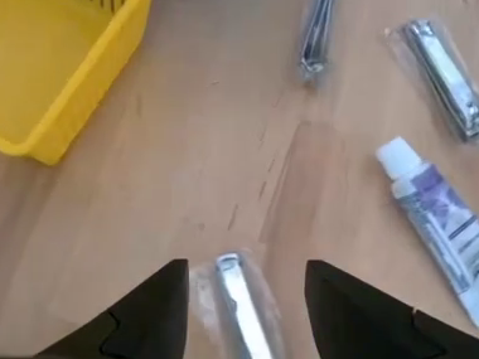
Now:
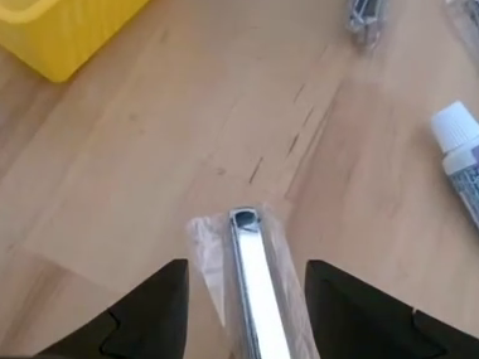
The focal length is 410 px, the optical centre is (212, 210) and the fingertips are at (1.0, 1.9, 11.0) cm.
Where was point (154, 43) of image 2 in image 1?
[129, 111]
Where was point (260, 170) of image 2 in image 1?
[236, 217]
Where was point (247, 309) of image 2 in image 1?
[239, 338]
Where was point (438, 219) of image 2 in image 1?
[389, 238]
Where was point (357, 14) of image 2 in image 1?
[305, 62]
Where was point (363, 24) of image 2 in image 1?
[312, 72]
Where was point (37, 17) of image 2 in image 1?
[34, 143]
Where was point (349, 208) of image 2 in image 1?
[315, 241]
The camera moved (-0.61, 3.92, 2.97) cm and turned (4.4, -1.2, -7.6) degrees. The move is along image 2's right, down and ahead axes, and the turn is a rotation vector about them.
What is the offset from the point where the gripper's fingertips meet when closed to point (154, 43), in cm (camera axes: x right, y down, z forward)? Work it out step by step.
Same point in image 1: (129, 111)
Lens distortion: small
Corrected for the turn = (129, 111) rotated by (-4.4, 1.2, 7.6) degrees = (151, 135)
Disparity in y = 135 - 43 = 92 px
Pixels from centre = 135 - 210 = -75 px
Depth = (focal length * move down - pixels from centre * move ahead) / disparity = (410 * 3.92 - (-75) * 2.97) / 92 = (1607.2 - (-222.75)) / 92 = 1829.95 / 92 = 19.9 cm
Right of the camera = (x - centre x) * depth / focal length = (154 - 212) * 19.9 / 410 = -2.8 cm
Down from the camera = (y - centre y) * depth / focal length = (43 - 210) * 19.9 / 410 = -8.1 cm
From the fingertips = (right, down, depth) - fingertips = (-2.8, -8.1, 19.9) - (1.0, 1.9, 11.0) = (-3.8, -10.0, 8.9) cm
If I closed now, would that point be between the fingertips? no
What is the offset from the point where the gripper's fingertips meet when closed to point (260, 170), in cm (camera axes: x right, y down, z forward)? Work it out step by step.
Same point in image 1: (236, 217)
Lens distortion: small
Corrected for the turn = (236, 217) rotated by (-4.4, 1.2, 7.6) degrees = (241, 252)
Disparity in y = 252 - 170 = 82 px
Pixels from centre = 252 - 210 = 42 px
Depth = (focal length * move down - pixels from centre * move ahead) / disparity = (410 * 3.92 - 42 * 2.97) / 82 = (1607.2 - 124.74) / 82 = 1482.46 / 82 = 18.1 cm
Right of the camera = (x - centre x) * depth / focal length = (260 - 212) * 18.1 / 410 = 2.1 cm
Down from the camera = (y - centre y) * depth / focal length = (170 - 210) * 18.1 / 410 = -1.8 cm
From the fingertips = (right, down, depth) - fingertips = (2.1, -1.8, 18.1) - (1.0, 1.9, 11.0) = (1.1, -3.7, 7.1) cm
If I closed now, would that point be between the fingertips? no
